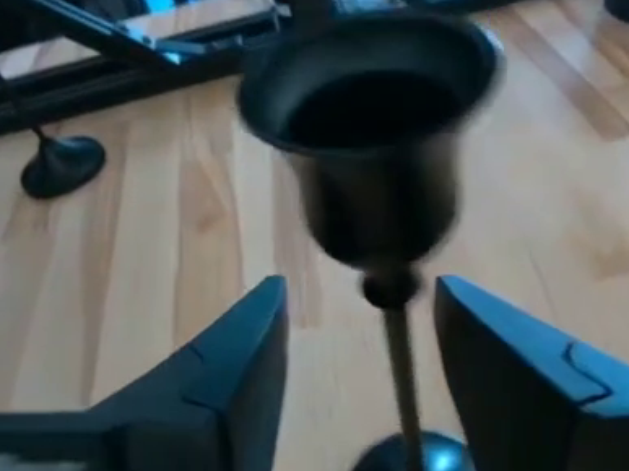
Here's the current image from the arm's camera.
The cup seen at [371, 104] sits 49 mm from the gripper's fingertips.
